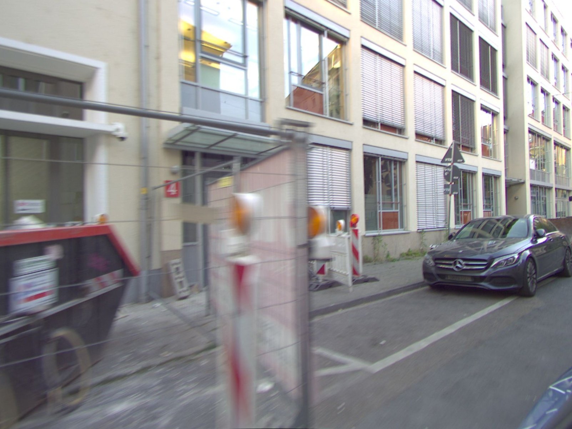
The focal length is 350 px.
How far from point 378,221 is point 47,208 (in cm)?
898

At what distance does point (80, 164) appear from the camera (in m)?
6.04

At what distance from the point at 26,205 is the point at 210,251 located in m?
3.10

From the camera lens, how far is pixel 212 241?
5.28 m

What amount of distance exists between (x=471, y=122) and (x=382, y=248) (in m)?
9.11

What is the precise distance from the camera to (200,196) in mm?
1721

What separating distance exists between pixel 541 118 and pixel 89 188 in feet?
88.8

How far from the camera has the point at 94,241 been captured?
5.41m

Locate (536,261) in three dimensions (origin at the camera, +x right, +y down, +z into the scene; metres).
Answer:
(4.31, 0.77, 6.26)

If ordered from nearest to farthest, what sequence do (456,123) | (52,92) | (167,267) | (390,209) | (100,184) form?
(52,92), (100,184), (167,267), (390,209), (456,123)

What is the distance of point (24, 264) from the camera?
276cm

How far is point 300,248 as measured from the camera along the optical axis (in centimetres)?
845

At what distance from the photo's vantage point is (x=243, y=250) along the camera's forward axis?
7.84m

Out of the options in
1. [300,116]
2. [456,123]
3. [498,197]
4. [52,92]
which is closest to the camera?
[52,92]

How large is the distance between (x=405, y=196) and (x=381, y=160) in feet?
5.74

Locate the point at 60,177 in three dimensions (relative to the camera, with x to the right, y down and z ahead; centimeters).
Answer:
(-383, -60, 590)

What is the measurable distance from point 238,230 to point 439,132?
10.1 meters

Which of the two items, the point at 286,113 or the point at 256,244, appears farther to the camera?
the point at 256,244

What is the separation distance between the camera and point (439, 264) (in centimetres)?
682

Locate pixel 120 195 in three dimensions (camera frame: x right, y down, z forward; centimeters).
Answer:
(-290, -33, 613)

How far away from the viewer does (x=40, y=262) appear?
2961 mm

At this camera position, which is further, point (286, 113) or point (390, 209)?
point (390, 209)

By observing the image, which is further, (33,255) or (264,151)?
(264,151)
